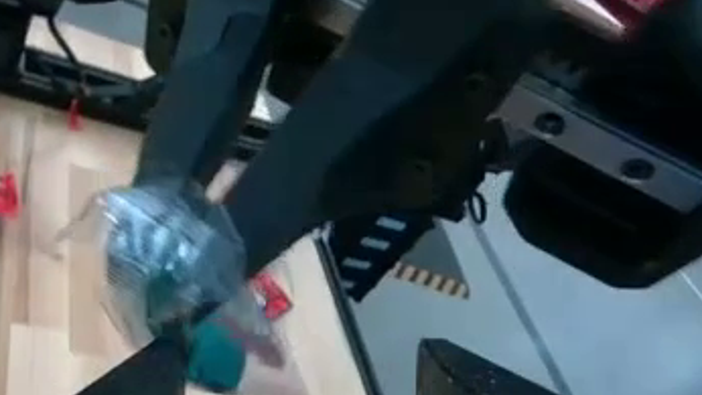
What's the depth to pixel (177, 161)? About 104 mm.
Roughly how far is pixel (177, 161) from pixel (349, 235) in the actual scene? About 810 mm.
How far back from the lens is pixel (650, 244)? About 165 mm.
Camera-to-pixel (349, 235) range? About 911 mm.
